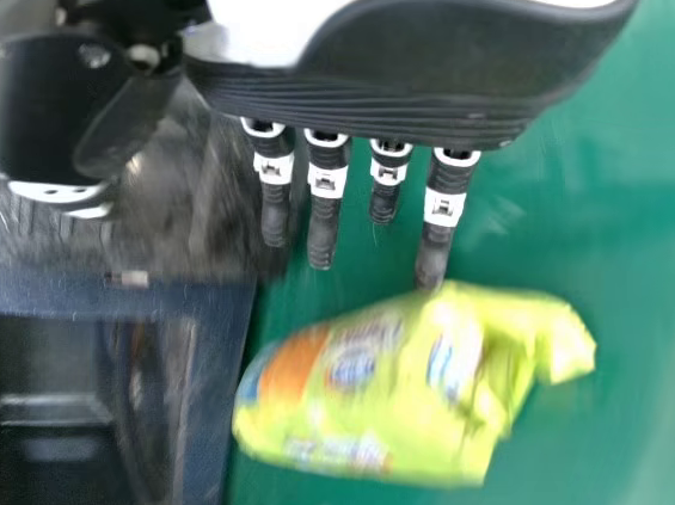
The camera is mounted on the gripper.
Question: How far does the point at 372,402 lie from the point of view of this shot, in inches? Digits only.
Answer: 4.4

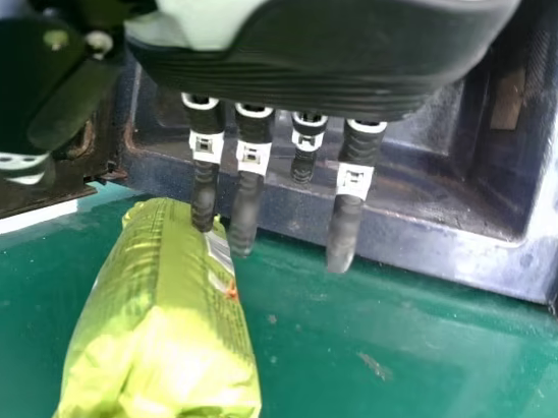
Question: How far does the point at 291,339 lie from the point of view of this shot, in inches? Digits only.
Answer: 6.7

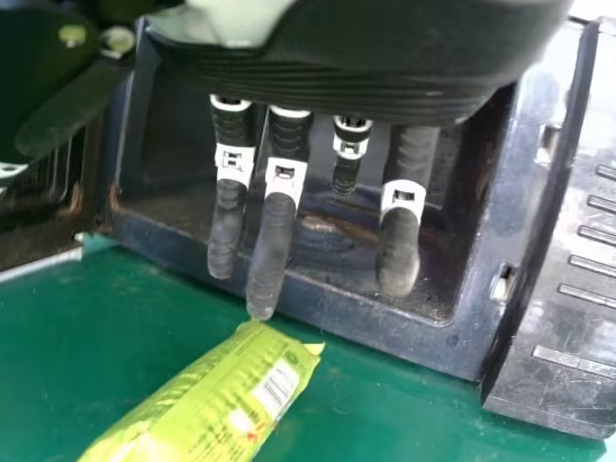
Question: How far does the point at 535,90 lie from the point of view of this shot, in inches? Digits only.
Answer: 8.5

